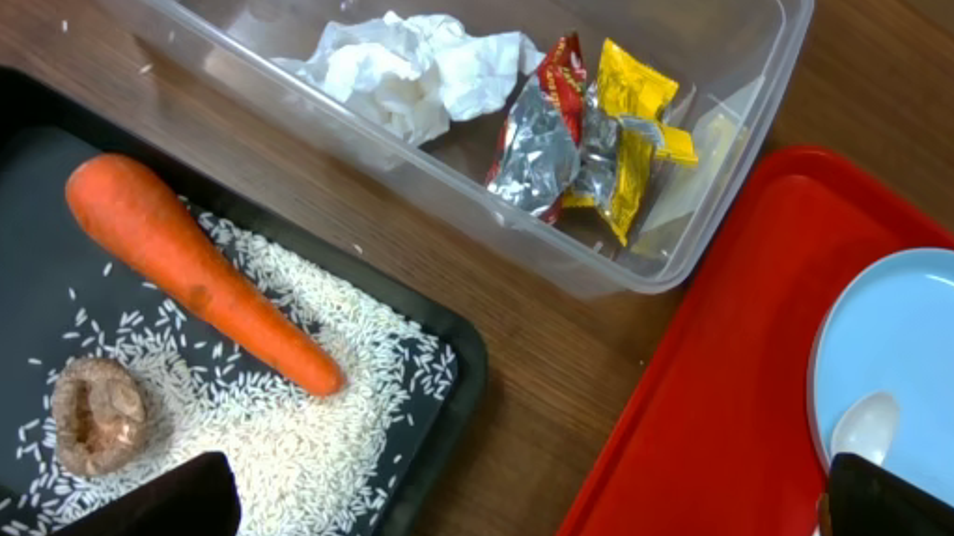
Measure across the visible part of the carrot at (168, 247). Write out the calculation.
Real size ~ 14.7 cm
Endpoints: (79, 166), (329, 393)
Size in the image = sqrt((329 - 79)**2 + (393 - 166)**2) = 338 px
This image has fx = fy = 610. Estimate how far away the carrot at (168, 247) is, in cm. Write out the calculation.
Depth = focal length * real size / size in the image = 610 * 14.7 / 338 = 26.5 cm
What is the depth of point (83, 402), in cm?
25.8
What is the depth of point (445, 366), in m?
0.312
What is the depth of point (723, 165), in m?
0.269
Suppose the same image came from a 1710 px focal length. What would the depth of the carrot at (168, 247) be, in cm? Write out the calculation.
Depth = focal length * real size / size in the image = 1710 * 14.7 / 338 = 74.4 cm
